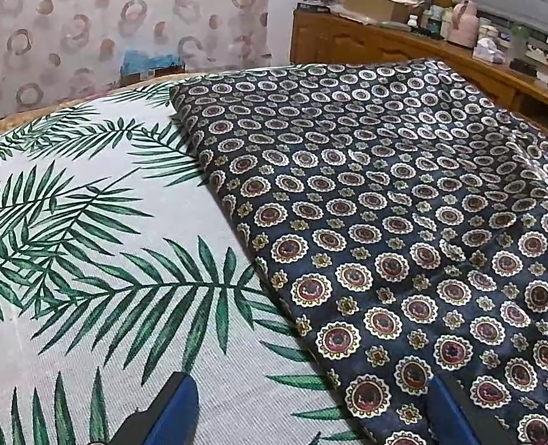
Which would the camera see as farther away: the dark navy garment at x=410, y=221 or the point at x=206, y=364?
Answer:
the dark navy garment at x=410, y=221
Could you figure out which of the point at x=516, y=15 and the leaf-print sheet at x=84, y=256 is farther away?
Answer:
the point at x=516, y=15
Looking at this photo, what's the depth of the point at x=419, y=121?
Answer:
about 282 millimeters
